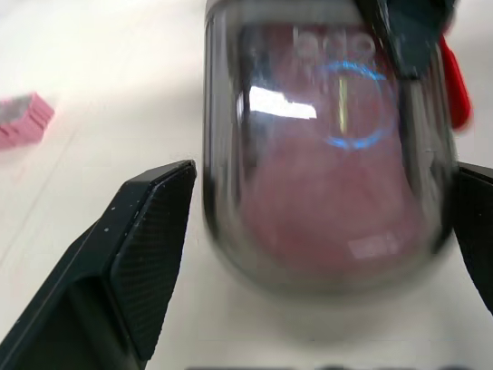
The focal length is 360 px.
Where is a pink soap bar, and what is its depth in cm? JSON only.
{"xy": [23, 116], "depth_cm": 23.4}
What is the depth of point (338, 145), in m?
0.087
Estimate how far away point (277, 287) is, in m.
0.086
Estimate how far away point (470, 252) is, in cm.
8.7
